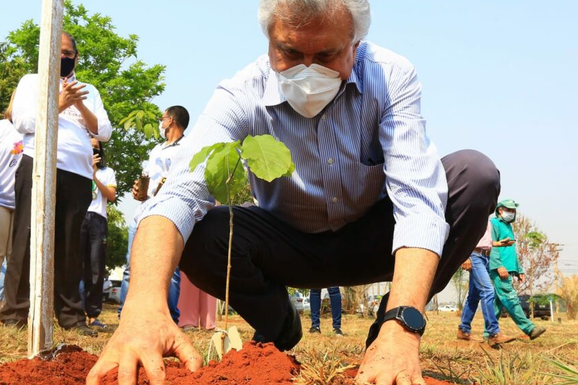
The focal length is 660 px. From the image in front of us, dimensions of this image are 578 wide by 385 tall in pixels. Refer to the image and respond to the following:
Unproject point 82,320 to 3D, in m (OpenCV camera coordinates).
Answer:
(-1.72, 1.07, 5.53)

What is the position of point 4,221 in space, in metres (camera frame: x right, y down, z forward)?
(-2.42, 0.24, 5.65)

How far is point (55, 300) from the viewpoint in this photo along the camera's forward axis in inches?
213

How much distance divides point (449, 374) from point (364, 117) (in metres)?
1.19

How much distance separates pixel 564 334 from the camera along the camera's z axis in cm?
1047

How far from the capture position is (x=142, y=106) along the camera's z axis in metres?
27.5

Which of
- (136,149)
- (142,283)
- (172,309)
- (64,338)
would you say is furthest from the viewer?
(136,149)

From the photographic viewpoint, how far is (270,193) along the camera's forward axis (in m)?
2.91

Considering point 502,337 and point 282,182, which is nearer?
point 282,182

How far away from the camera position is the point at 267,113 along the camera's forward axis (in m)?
2.68

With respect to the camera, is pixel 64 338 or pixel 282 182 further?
pixel 64 338

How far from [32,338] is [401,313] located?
1.30 meters

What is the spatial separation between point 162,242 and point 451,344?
587 centimetres

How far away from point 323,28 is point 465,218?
1.01 meters

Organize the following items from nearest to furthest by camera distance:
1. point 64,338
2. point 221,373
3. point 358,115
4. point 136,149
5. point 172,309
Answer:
1. point 221,373
2. point 358,115
3. point 64,338
4. point 172,309
5. point 136,149

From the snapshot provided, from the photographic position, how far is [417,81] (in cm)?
270

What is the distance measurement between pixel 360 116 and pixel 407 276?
32.8 inches

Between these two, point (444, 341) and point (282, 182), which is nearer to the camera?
point (282, 182)

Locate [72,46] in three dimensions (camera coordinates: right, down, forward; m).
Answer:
(-1.60, -1.08, 4.88)

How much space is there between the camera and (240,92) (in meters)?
2.70

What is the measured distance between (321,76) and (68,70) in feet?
9.81

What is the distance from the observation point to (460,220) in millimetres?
2709

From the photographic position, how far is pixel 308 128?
2.68 m
